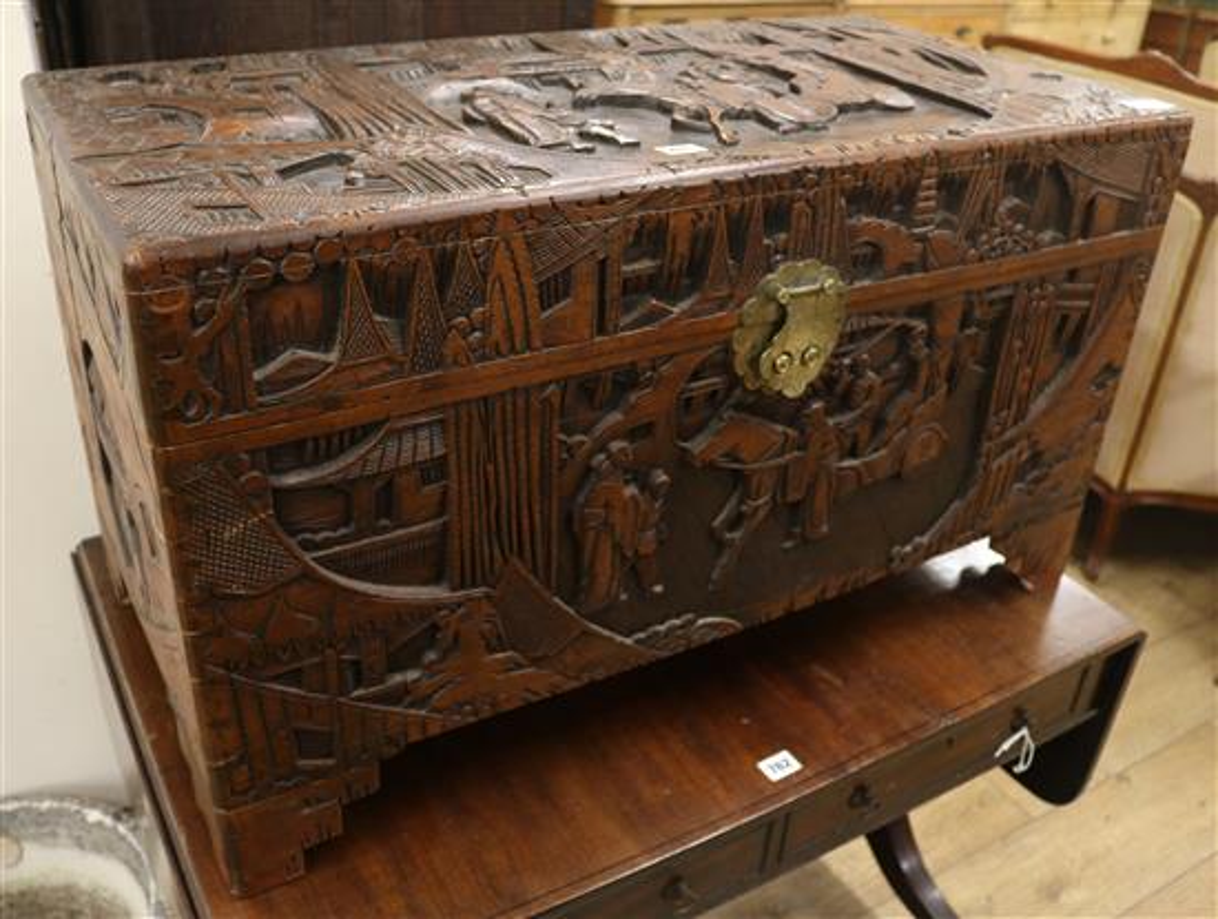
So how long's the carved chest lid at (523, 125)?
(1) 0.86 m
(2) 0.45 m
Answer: (1) 0.86 m
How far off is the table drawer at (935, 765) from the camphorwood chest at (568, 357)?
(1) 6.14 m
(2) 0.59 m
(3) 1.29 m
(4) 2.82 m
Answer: (2) 0.59 m
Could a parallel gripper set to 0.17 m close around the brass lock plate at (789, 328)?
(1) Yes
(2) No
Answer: (1) Yes
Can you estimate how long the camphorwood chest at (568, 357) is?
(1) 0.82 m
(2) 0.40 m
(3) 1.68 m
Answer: (1) 0.82 m
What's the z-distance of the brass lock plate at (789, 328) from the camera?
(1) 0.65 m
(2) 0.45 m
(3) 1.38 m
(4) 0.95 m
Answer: (3) 1.38 m
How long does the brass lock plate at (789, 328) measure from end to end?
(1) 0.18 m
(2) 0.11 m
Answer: (2) 0.11 m
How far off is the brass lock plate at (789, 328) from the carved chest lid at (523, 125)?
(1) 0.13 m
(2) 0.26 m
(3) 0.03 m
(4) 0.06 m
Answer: (2) 0.26 m
